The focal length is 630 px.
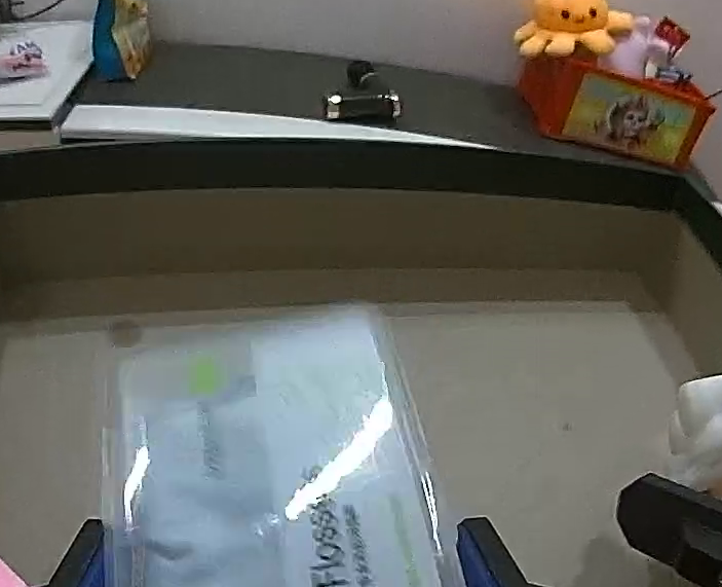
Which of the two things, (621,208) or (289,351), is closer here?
(289,351)

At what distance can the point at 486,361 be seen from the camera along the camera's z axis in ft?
0.721

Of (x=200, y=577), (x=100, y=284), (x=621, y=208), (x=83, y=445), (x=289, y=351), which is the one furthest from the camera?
(x=621, y=208)

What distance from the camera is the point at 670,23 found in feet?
3.655

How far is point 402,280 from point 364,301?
0.018 m

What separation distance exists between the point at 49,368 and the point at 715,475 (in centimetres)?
19.6

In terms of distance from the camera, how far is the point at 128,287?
20.7 centimetres

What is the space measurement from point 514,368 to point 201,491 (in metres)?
0.146

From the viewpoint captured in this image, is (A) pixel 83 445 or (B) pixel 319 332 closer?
(B) pixel 319 332

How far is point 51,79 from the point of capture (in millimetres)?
888

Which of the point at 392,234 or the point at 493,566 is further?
the point at 392,234

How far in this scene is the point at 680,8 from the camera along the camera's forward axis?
1107 millimetres

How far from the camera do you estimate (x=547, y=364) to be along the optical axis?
22.5 centimetres

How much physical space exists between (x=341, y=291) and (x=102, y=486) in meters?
0.108

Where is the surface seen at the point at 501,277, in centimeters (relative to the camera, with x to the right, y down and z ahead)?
(5.6, -0.7, 24.6)

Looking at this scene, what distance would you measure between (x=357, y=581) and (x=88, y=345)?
0.138m

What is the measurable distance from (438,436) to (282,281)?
77mm

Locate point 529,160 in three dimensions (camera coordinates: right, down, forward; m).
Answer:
(0.063, -0.050, 0.226)

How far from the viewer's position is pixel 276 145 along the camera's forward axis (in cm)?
19.8

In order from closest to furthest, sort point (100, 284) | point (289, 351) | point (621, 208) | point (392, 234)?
point (289, 351) < point (100, 284) < point (392, 234) < point (621, 208)

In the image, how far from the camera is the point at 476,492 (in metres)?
0.180

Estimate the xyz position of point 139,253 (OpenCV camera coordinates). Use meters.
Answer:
(-0.074, -0.015, 0.204)

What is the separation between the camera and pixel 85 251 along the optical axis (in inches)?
7.79
